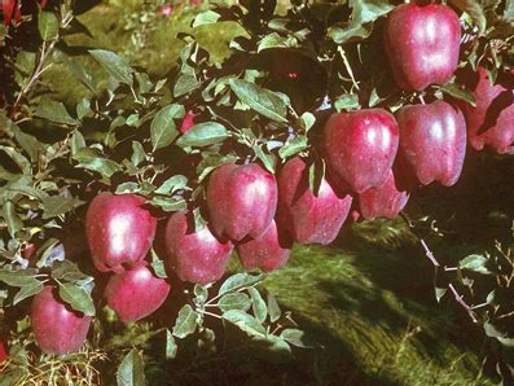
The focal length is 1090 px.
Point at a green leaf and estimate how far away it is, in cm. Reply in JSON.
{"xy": [260, 100], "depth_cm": 99.4}
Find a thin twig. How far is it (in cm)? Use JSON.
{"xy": [464, 303], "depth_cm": 119.7}
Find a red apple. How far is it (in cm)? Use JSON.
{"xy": [310, 206], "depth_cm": 100.9}
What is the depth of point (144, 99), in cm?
110.6
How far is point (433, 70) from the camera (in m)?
0.959
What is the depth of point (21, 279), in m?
1.073
